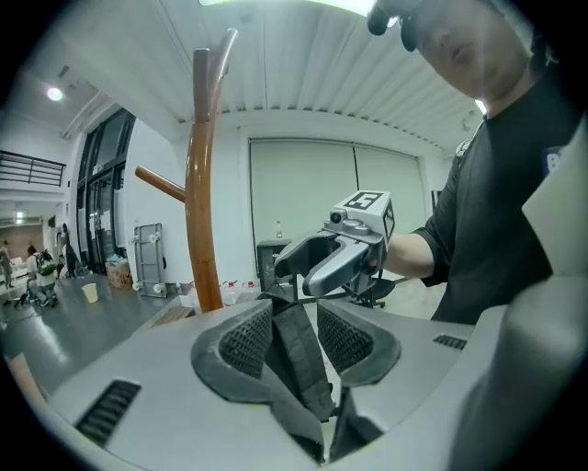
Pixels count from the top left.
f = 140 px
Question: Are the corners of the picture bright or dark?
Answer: Dark, with black vignetting.

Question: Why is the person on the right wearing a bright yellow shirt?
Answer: The shirt is dark, not yellow.

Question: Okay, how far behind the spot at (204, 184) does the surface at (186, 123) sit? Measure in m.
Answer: About 1.36 meters.

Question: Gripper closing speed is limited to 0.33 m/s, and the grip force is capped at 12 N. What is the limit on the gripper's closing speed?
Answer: The gripper's closing speed is limited to 0.33 m/s.

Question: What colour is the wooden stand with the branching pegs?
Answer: Orange-brown.

